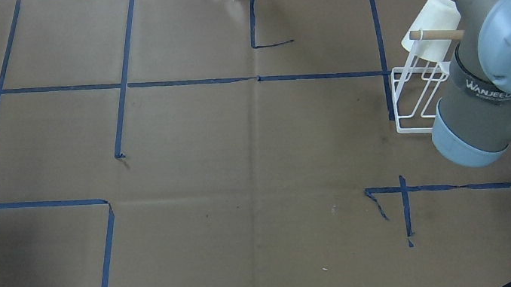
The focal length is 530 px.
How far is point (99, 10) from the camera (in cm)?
108.1
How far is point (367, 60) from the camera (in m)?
0.987
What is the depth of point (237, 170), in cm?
90.6
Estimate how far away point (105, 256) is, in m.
0.858
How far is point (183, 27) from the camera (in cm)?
104.3
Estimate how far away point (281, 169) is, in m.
0.903
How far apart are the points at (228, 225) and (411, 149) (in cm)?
34.1
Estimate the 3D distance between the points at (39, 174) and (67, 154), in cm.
5.9
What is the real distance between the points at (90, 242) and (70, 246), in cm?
3.5
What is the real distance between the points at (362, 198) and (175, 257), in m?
0.321
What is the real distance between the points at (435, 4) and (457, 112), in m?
0.393
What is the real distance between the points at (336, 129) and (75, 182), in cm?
46.5
